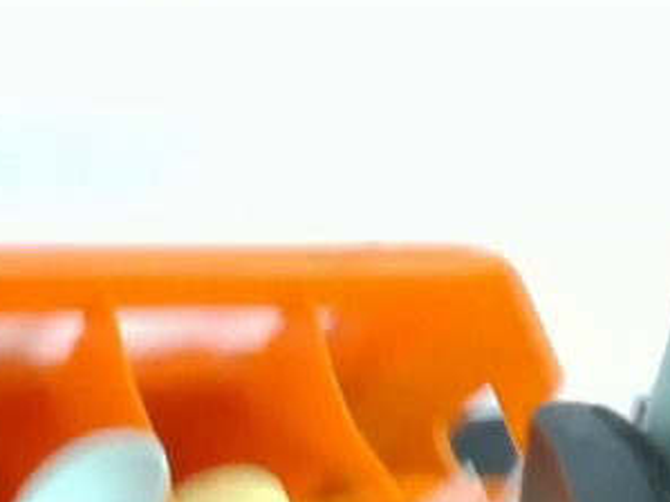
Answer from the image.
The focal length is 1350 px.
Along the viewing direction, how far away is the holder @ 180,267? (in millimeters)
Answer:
That's 428 millimeters.
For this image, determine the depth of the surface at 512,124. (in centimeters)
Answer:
Its depth is about 48.6 centimeters.
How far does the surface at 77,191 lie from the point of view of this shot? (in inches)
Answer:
It's 16.4 inches away.
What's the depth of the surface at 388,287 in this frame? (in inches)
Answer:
It's 18.1 inches away.
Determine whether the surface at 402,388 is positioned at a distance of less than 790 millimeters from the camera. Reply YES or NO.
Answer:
YES
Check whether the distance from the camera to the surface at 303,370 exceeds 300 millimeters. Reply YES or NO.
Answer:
YES
